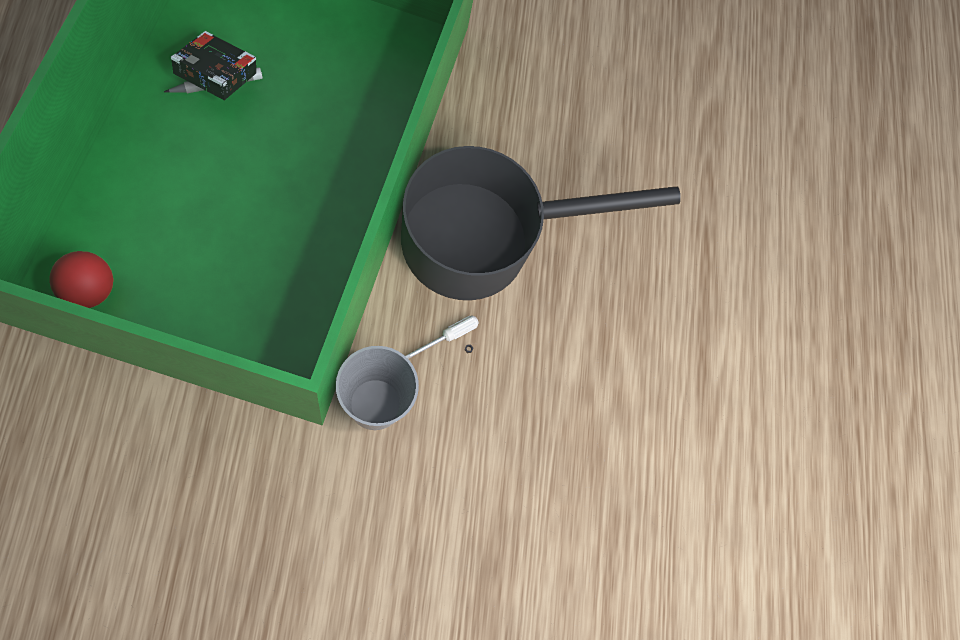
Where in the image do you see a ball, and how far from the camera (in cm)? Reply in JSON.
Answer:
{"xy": [81, 279], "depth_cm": 95.4}

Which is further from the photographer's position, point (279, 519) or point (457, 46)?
point (457, 46)

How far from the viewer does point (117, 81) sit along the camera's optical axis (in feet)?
3.541

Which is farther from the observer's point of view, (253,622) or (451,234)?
(451,234)

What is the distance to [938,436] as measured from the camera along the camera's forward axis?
3.663 ft

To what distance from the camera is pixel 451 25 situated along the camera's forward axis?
100.5cm

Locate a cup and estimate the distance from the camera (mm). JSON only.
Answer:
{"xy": [377, 386], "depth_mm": 1027}

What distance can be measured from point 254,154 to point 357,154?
0.132 meters

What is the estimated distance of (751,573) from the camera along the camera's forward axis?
3.364 feet

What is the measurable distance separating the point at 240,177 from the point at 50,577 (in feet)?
1.686

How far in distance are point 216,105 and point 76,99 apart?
176 millimetres

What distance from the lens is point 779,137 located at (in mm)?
1228

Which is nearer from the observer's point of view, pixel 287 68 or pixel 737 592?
pixel 737 592

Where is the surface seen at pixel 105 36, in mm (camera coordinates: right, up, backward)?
(-445, 337, -1012)

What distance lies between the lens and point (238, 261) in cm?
105.2

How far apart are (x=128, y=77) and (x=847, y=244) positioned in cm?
99.4

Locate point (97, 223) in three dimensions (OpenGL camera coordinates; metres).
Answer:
(-0.468, 0.118, -1.042)

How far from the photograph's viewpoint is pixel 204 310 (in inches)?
40.44

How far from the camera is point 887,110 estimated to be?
4.167 ft
